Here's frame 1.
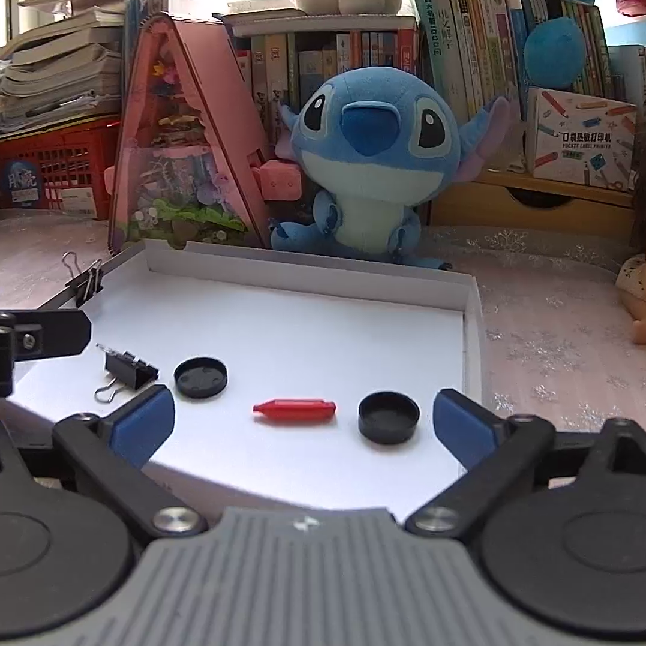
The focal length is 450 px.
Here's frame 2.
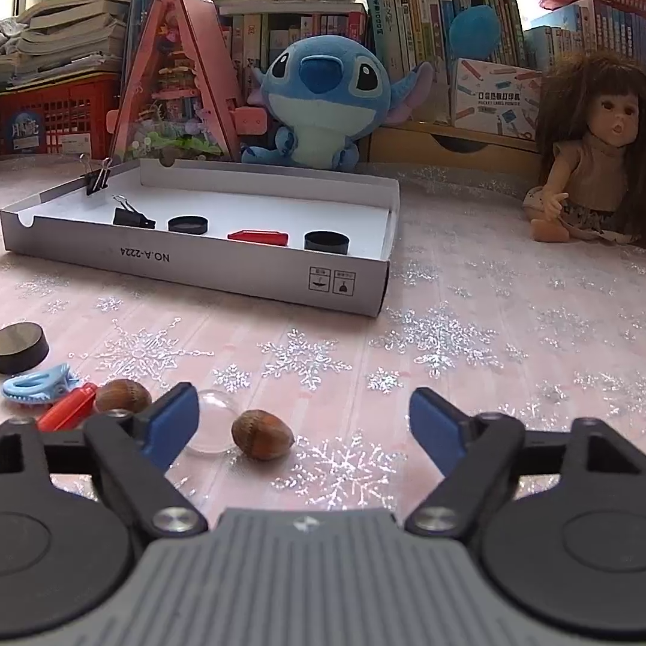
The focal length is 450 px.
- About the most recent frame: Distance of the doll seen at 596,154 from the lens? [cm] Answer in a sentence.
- Along the camera's viewing axis, the doll seen at 596,154 is 42.0 cm out.
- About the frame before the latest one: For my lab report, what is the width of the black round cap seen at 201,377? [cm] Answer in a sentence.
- A gripper closing on the black round cap seen at 201,377 needs an opening of about 3.3 cm.
